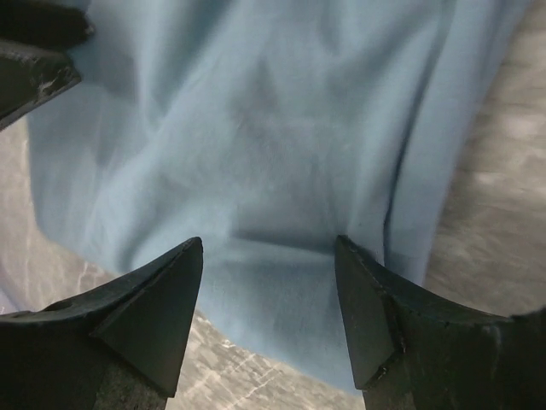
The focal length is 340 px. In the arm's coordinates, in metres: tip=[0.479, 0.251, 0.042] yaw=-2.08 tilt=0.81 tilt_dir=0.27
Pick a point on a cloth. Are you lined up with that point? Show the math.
Cloth: pixel (266, 130)
Going straight down, the gripper lands at: (278, 238)
Error right in the image ≈ -0.007 m
Error up in the image ≈ 0.049 m
Image right, in the arm's axes = (cos(yaw), sin(yaw)) = (cos(-2.08), sin(-2.08)) = (-0.487, -0.873)
Image up, in the arm's axes = (-sin(yaw), cos(yaw)) = (0.873, -0.487)
Move = error right * image right + error up * image up = -0.007 * (-0.487, -0.873) + 0.049 * (0.873, -0.487) = (0.046, -0.018) m
Goal = tip + move = (0.479, 0.251) + (0.046, -0.018) = (0.525, 0.233) m
Length of the move = sqrt(0.046^2 + (-0.018)^2) = 0.049 m
Lined up (within 0.02 m)? 0.049 >= 0.02, so no
